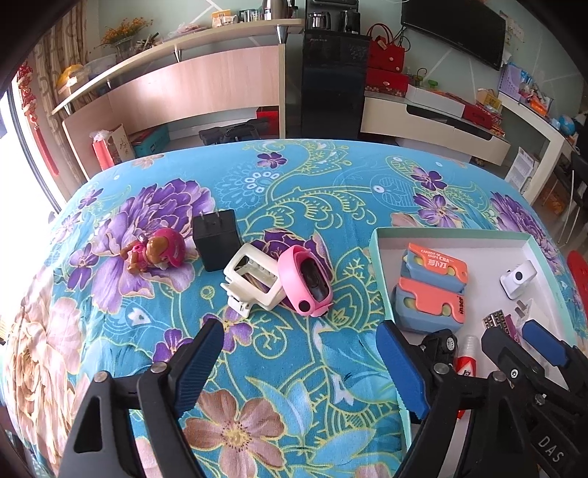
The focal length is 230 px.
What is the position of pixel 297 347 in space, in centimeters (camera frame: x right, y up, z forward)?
(0.0, -6.8, 16.6)

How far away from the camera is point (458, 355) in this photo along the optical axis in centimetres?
14.2

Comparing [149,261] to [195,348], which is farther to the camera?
[149,261]

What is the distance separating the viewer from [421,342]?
16.0 centimetres

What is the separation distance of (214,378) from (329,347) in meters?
0.093

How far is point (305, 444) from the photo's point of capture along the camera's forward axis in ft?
0.389

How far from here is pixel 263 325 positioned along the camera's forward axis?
0.579 feet

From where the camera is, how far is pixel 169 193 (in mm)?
277

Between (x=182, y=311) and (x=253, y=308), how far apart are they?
6.6 centimetres

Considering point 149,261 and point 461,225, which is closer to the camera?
point 149,261

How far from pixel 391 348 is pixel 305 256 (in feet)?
0.407

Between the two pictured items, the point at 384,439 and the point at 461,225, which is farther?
the point at 461,225

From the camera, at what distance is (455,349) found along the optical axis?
12.9cm

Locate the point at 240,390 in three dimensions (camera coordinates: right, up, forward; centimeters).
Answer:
(-4.3, -9.7, 14.3)

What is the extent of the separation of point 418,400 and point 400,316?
11.1 cm

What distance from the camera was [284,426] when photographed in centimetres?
12.8

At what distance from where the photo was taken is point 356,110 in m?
1.001
